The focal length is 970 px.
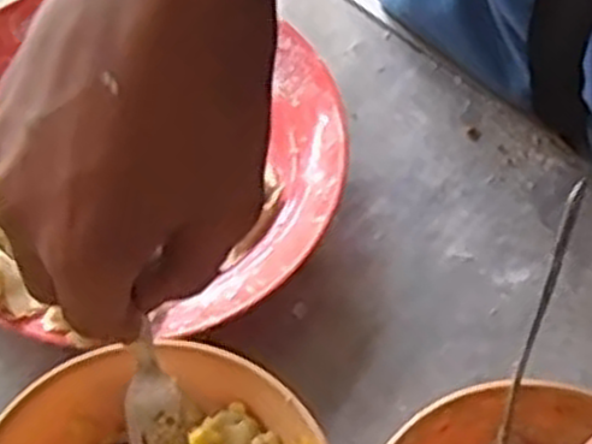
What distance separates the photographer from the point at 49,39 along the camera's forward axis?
268 mm

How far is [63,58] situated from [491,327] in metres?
0.27

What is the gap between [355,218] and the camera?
0.49 metres

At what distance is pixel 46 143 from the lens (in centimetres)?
26.3

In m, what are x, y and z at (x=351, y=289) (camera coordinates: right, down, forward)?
(0.027, 0.033, 0.468)

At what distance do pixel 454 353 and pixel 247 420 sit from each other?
11.1 centimetres

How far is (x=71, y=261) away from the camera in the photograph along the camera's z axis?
26.6 cm

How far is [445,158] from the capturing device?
1.684ft

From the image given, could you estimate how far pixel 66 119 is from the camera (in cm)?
26.1

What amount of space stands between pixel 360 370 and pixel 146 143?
0.22 m

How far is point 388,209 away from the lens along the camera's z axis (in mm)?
493

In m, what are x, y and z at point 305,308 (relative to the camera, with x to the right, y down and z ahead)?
(0.004, 0.041, 0.460)

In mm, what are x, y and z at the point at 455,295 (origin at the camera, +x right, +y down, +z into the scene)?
(77, 36, 471)

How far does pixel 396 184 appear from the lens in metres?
0.50

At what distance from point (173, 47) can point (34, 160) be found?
49 millimetres

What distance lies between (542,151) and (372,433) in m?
0.18

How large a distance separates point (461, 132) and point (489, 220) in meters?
0.05

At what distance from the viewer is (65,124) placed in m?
0.26
